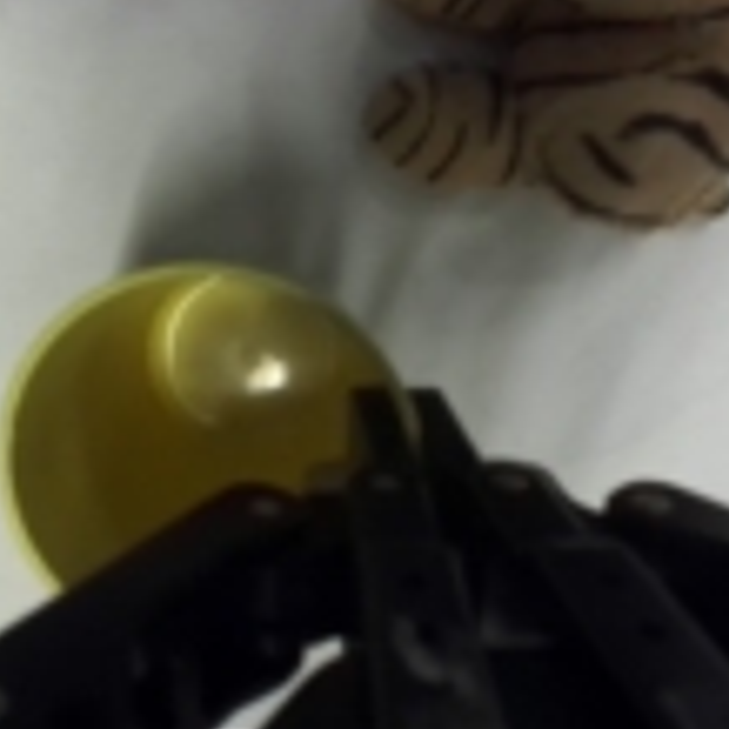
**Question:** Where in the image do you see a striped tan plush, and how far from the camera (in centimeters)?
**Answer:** [591, 43], 18.6 cm

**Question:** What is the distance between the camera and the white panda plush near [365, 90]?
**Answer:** No white panda plush in view.

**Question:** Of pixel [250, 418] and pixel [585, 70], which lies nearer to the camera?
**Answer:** Pixel [585, 70].

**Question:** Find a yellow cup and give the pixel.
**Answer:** [183, 411]

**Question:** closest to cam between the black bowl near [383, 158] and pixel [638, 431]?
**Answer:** Not in frame.

